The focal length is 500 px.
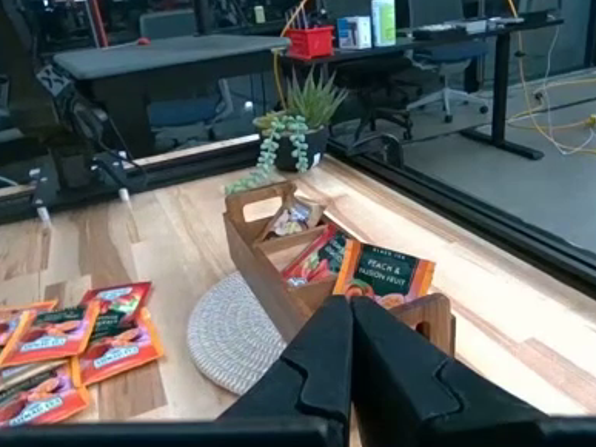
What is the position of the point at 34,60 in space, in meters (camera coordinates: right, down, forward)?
(-0.318, -0.196, 0.607)

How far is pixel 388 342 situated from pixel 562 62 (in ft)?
19.150

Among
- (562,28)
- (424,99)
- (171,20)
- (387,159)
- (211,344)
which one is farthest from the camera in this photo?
(562,28)

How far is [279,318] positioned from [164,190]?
1.375 ft

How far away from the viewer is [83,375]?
0.362 m

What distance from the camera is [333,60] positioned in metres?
2.346

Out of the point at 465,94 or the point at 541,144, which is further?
the point at 465,94

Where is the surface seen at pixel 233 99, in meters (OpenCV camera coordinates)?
(-0.337, -0.647, 2.617)

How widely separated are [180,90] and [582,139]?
3.059 m

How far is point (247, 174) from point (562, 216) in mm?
2078

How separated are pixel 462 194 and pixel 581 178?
101.33 inches

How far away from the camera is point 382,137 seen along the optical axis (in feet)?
2.375

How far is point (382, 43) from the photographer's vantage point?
2.515m

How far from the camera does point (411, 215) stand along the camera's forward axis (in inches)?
21.75

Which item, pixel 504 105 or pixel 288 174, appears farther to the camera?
pixel 504 105

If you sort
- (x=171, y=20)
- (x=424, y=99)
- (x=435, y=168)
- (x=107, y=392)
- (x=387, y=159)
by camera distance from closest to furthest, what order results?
1. (x=107, y=392)
2. (x=387, y=159)
3. (x=171, y=20)
4. (x=435, y=168)
5. (x=424, y=99)

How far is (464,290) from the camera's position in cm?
40.8

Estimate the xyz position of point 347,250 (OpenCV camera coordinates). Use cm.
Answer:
(3.4, 1.8, 33.9)

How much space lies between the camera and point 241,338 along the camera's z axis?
1.235ft

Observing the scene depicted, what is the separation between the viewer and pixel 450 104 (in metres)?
4.195

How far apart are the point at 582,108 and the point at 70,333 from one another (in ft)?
14.182

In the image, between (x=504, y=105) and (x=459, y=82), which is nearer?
(x=504, y=105)

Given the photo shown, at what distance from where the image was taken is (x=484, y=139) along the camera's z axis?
3.460 metres
